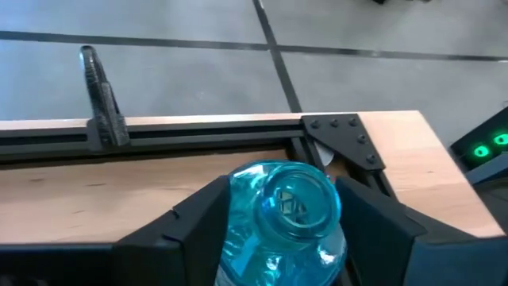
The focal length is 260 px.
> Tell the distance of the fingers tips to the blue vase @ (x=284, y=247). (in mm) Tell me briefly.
My estimate: 24 mm.
